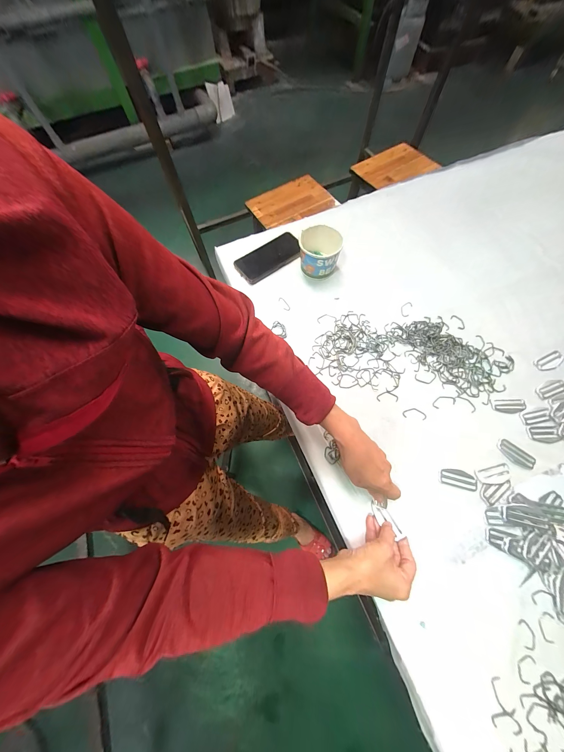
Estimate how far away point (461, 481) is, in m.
0.397
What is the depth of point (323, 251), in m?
0.498
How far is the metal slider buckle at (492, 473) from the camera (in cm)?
39.9
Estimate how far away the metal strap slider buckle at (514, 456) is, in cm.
41.3
